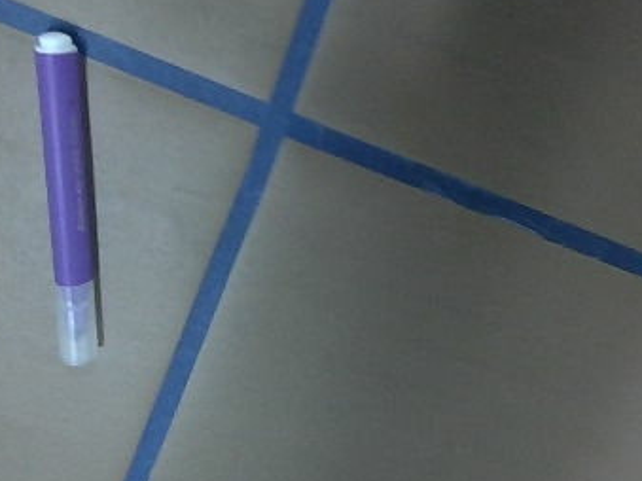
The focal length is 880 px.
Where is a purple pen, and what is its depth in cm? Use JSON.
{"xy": [57, 57], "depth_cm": 33.0}
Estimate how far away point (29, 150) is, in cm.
34.6
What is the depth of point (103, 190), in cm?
35.3
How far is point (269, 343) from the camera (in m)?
0.380
